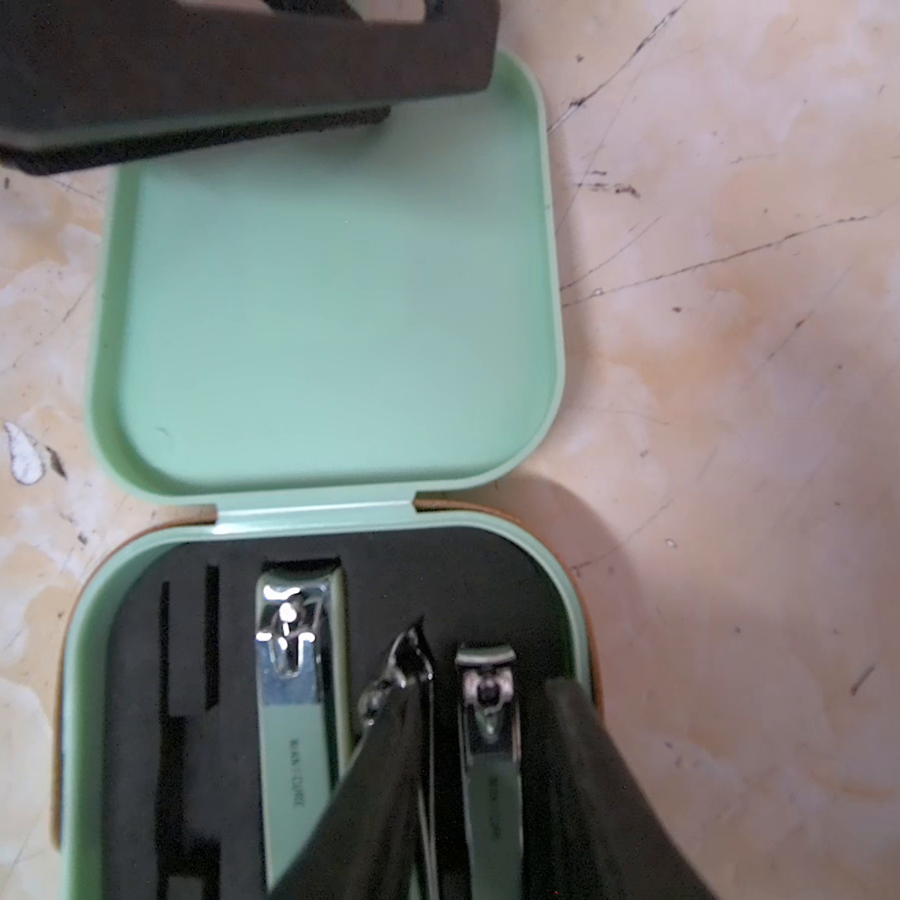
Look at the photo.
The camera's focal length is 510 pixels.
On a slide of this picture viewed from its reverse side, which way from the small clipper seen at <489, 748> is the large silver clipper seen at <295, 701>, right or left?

Right.

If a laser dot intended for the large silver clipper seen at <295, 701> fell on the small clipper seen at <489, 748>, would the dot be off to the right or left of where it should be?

Right.

